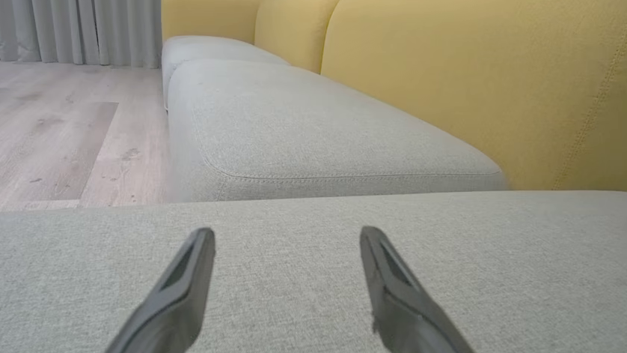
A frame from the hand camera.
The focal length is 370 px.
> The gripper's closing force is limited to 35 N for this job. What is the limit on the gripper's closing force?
The closing force is limited to 35 N.
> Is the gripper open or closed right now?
The gripper is open.
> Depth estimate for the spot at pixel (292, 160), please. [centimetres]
52.7 cm.
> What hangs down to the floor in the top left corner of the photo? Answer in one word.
Curtain
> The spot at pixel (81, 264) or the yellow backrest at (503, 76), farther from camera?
The yellow backrest at (503, 76).
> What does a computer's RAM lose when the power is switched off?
The data stored in it
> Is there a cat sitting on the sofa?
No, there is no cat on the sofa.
